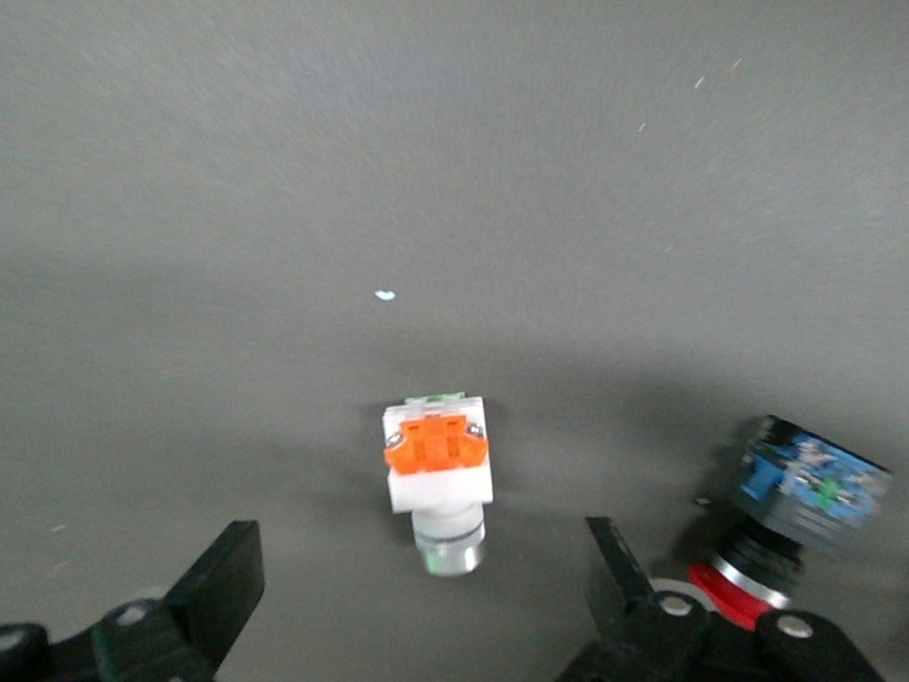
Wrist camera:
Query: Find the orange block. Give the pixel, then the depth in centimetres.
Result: (439, 475), 19.8 centimeters
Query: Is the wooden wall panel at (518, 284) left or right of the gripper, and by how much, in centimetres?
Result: no wooden wall panel in view
